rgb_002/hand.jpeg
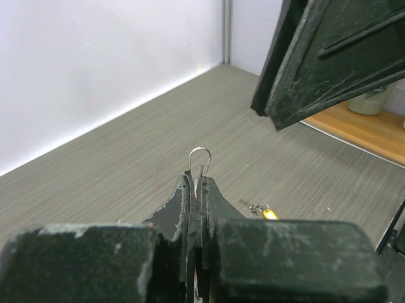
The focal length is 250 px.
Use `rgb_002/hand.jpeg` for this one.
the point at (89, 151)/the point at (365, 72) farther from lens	The point at (89, 151).
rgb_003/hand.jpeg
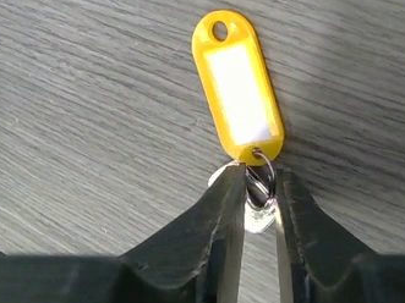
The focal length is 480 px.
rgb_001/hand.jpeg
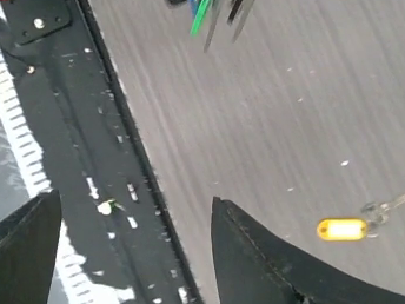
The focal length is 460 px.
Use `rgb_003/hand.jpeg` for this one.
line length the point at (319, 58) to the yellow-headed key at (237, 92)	2.6 cm.
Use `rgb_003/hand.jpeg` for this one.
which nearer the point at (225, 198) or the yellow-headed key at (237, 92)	The point at (225, 198).
